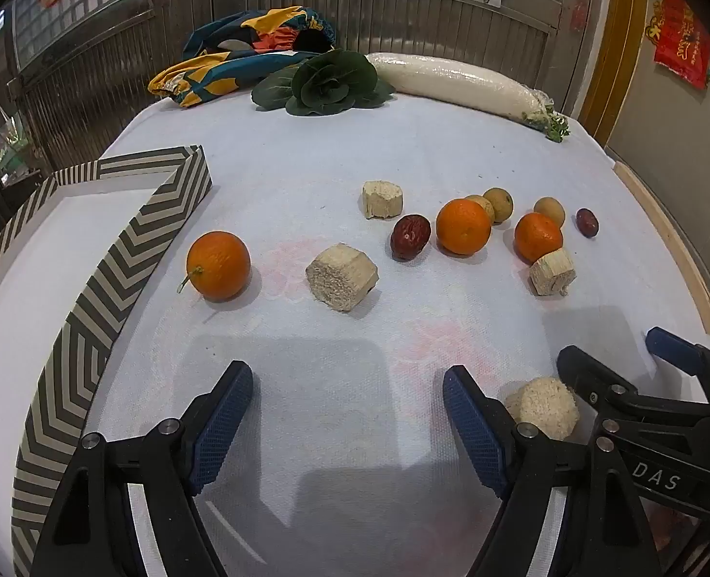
**Question:** What's the depth of the orange at 218,266 in this frame? Use mm.
**Answer:** 123 millimeters

**Question:** How far away from the viewer does point 439,366 sit? Use mm.
**Answer:** 126 millimeters

**Question:** Is point 151,272 set back farther from the camera than point 555,382? Answer yes or no.
**Answer:** Yes

**Question:** Find the distance between the striped box at 109,289 and the camera. Use mm.
**Answer:** 110 millimeters

**Question:** Taking depth into account, what's the distance between the striped box at 109,289 and the orange at 218,266? Use mm.
**Answer:** 62 millimeters

**Question:** Point 479,523 or point 475,79, farther from camera?
**Answer:** Point 475,79

**Question:** Please compare point 433,178 and point 192,452 and say which is nearer to the camera.
**Answer:** Point 192,452

